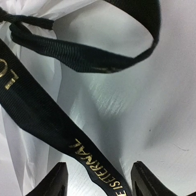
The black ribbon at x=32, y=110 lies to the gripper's left.
